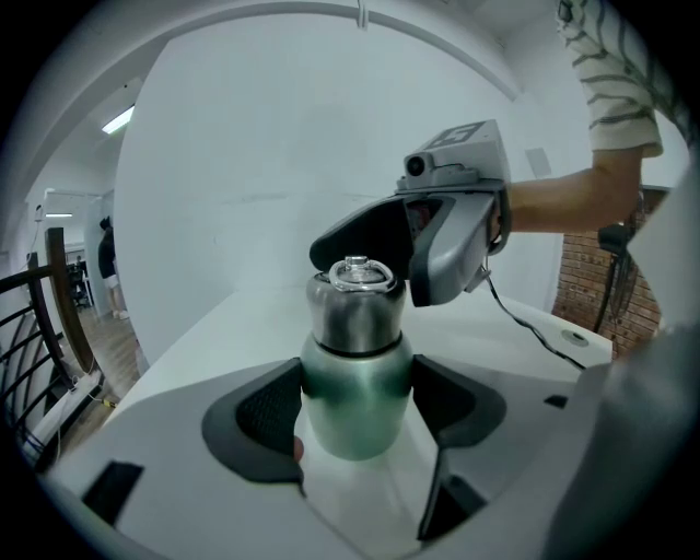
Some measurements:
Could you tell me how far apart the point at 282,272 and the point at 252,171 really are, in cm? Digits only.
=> 33.0
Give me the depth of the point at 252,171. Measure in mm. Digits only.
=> 400
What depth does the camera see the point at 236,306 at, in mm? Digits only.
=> 368
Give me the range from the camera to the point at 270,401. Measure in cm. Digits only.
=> 6.8
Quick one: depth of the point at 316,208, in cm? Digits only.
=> 46.9
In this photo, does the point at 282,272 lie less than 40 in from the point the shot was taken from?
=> yep
